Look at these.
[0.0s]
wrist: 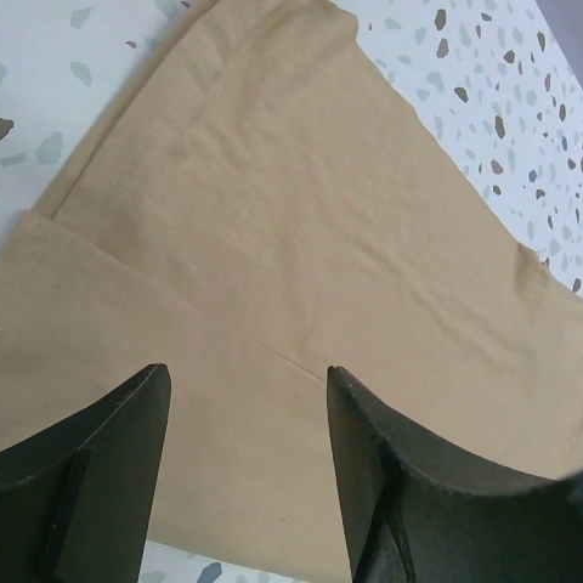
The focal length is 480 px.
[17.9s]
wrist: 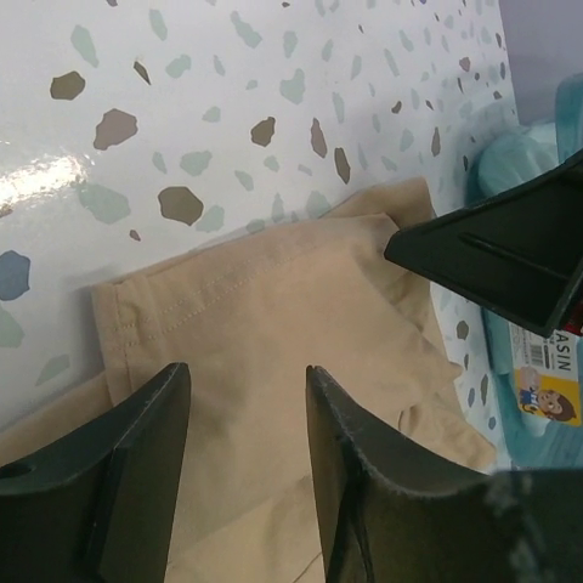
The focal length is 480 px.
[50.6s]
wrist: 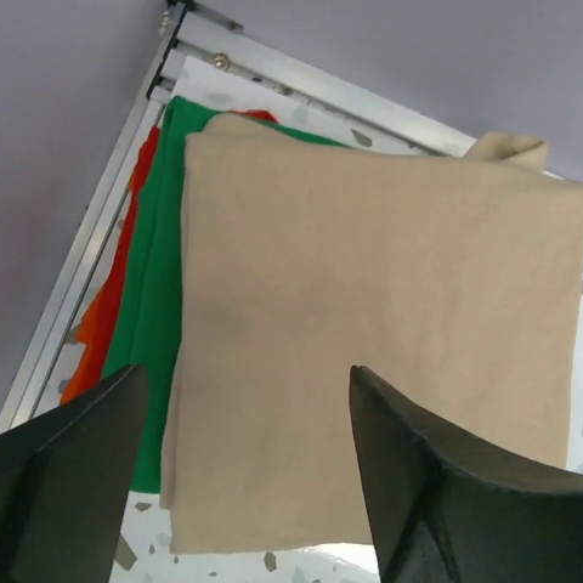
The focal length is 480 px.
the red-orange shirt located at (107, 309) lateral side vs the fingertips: Left
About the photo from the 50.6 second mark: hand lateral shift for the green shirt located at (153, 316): Left by 5.2 centimetres
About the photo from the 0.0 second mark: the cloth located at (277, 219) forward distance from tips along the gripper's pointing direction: 14.6 centimetres
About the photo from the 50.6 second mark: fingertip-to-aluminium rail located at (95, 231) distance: 21.7 centimetres
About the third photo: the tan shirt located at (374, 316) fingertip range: 11.5 centimetres
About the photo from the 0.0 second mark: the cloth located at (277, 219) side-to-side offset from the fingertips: Right by 1.2 centimetres
